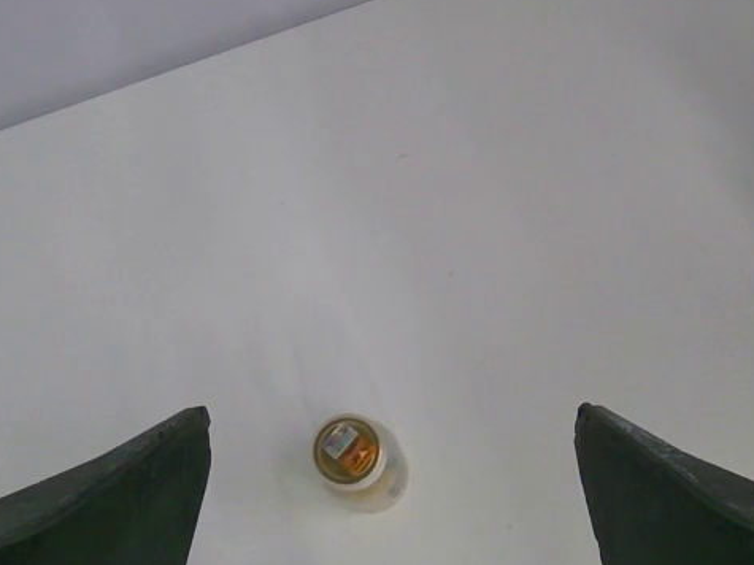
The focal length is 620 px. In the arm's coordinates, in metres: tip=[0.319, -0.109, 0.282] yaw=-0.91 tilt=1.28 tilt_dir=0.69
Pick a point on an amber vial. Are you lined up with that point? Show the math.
Amber vial: pixel (357, 456)
Going straight down, the gripper lands at: (445, 539)
Gap right in the picture ≈ -0.040 m
Gap up in the picture ≈ 0.033 m
Picture right, in the arm's axes = (cos(yaw), sin(yaw)) = (cos(-0.91), sin(-0.91)) = (0.614, -0.790)
Picture up, in the arm's axes = (-sin(yaw), cos(yaw)) = (0.790, 0.614)
Move = gap right * picture right + gap up * picture up = -0.040 * (0.614, -0.790) + 0.033 * (0.790, 0.614) = (0.002, 0.052) m
New position = tip + move = (0.319, -0.109) + (0.002, 0.052) = (0.321, -0.057) m
Length of the move = sqrt(0.002^2 + 0.052^2) = 0.052 m
Lined up (within 0.02 m)? 0.052 >= 0.02, so no
